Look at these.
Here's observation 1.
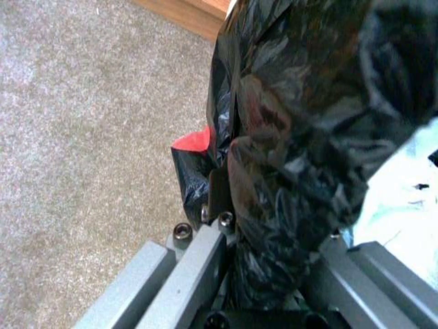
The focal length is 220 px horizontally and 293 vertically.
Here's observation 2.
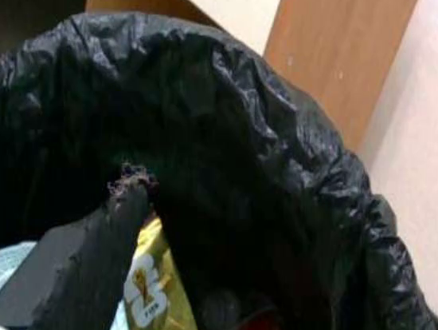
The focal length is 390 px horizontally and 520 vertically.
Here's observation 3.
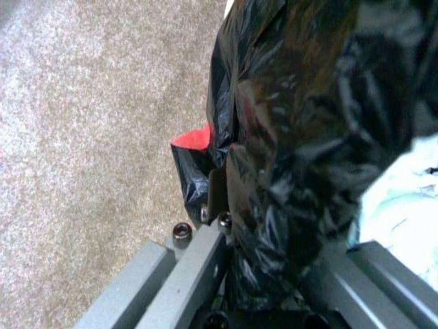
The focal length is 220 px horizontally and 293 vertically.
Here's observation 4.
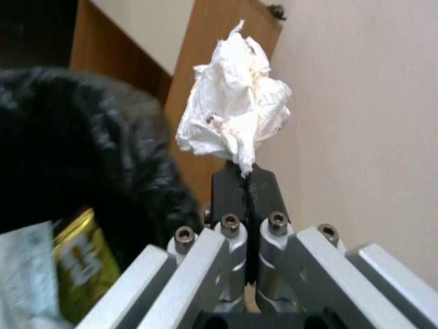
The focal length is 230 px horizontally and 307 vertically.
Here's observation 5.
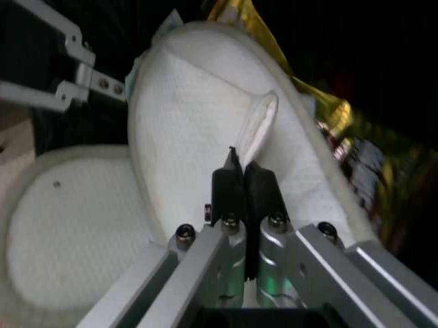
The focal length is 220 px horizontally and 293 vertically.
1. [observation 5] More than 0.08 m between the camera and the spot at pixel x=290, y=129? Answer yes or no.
Yes.
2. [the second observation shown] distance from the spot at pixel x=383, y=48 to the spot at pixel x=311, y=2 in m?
0.202 m.
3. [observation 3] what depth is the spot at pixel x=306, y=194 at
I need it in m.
0.062 m.
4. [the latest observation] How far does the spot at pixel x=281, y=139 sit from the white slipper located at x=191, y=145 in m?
0.060 m.
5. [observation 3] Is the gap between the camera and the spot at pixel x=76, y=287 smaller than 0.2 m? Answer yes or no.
No.
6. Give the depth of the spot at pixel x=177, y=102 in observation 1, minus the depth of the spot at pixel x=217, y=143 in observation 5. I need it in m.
0.232 m.
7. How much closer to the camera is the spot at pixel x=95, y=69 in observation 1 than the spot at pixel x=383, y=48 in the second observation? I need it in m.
0.203 m.
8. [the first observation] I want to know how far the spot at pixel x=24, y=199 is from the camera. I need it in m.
0.299 m.
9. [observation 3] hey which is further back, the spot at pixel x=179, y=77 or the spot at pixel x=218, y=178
The spot at pixel x=179, y=77.
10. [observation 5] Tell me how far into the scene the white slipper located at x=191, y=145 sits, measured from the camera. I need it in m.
0.156 m.
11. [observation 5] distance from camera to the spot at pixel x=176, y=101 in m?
0.159 m.
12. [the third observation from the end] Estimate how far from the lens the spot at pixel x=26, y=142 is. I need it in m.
0.319 m.
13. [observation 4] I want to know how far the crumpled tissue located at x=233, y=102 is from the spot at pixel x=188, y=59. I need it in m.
0.308 m.
